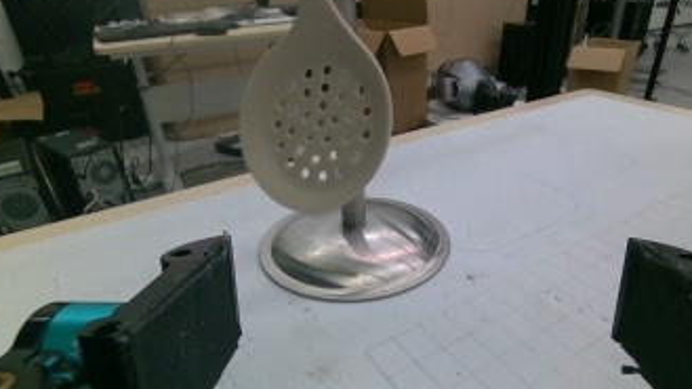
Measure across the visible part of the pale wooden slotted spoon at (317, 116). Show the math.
True span ~ 10.5 cm
Edges: (273, 197), (359, 40)
Span in pixels = sqrt((359 - 273)**2 + (197 - 40)**2) = 179 px
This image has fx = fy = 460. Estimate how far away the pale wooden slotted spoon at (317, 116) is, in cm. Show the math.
Distance = focal length * true span / span in pixels = 460 * 10.5 / 179 = 27.0 cm
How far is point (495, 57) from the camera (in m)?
3.397
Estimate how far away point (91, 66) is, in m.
2.243
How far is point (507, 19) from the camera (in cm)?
331.1
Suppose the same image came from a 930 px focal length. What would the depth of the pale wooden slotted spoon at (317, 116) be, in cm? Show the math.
Distance = focal length * true span / span in pixels = 930 * 10.5 / 179 = 54.6 cm
